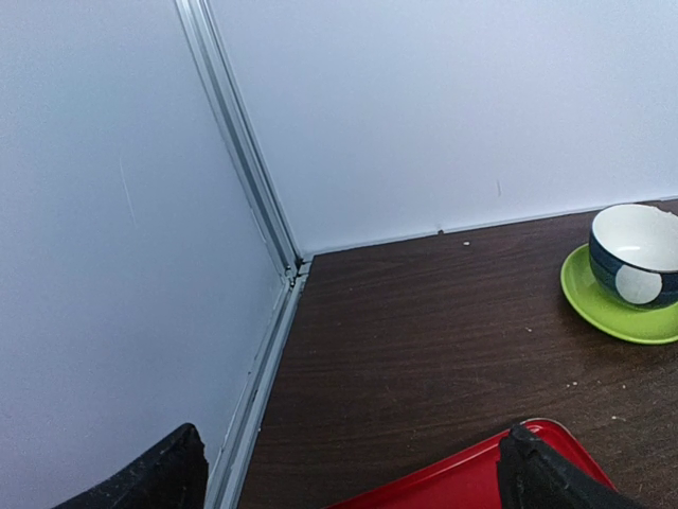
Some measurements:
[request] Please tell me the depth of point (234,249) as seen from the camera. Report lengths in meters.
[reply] 0.401 m
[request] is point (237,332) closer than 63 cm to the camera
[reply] yep
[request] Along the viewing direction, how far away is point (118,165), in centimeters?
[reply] 23.7 cm
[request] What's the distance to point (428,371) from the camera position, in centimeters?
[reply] 28.0 cm
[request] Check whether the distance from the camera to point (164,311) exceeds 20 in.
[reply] nope
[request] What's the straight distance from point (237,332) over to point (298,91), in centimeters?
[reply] 29.6 cm
